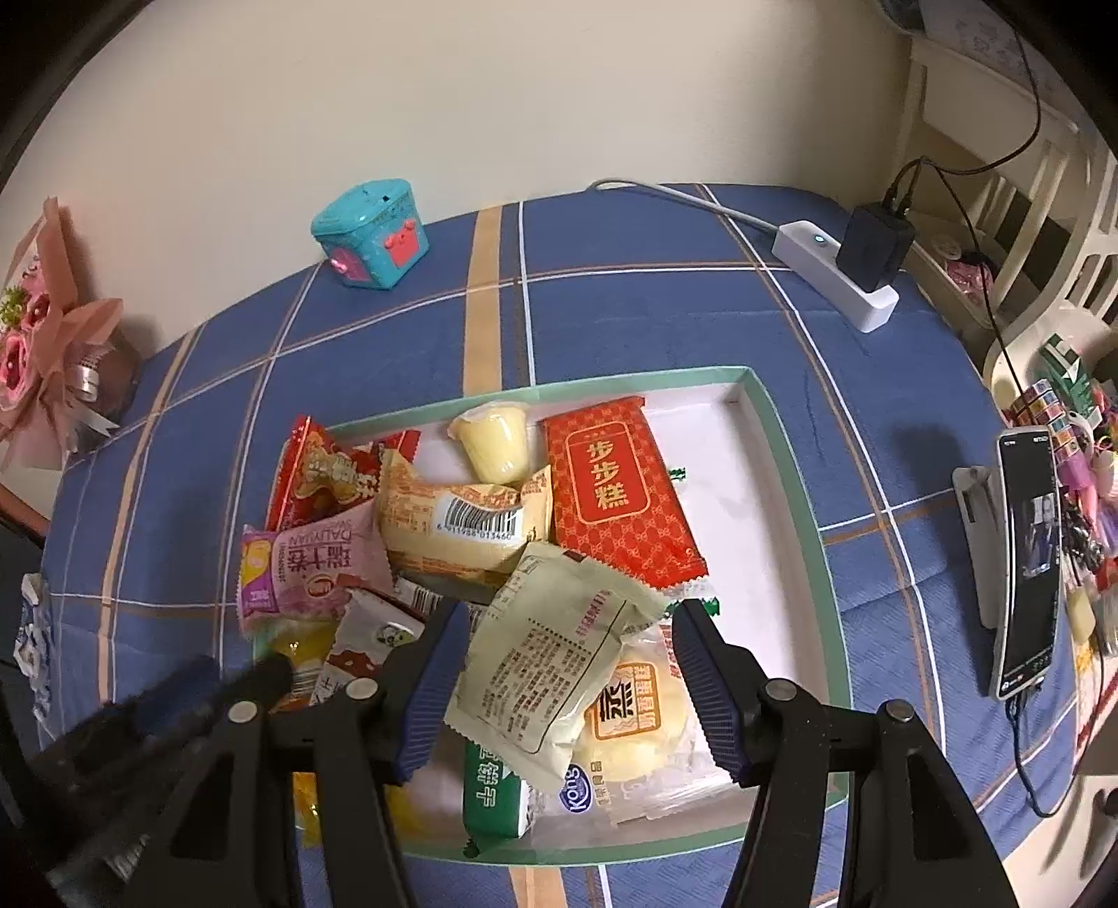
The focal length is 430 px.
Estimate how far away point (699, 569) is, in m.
0.168
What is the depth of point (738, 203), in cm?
35.3
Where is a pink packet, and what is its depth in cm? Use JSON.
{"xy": [308, 566], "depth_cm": 17.2}
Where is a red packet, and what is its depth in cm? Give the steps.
Position in the image: (615, 489)
Edge pixels: (553, 525), (670, 480)
Span in the image = √((670 - 553)² + (525 - 480)²) = 125 px
Real span ≈ 5.7 cm
Depth = focal length · real span / span in the image = 430 · 5.7 / 125 = 19.6 cm
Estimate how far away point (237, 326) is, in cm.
36.5
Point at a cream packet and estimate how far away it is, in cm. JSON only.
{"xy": [553, 664], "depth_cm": 14.2}
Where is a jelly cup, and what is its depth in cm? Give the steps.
Position in the image: (490, 441)
Edge pixels: (462, 453), (532, 435)
Span in the image = √((532 - 462)² + (453 - 435)²) = 72 px
Real span ≈ 3.8 cm
Depth = focal length · real span / span in the image = 430 · 3.8 / 72 = 22.7 cm
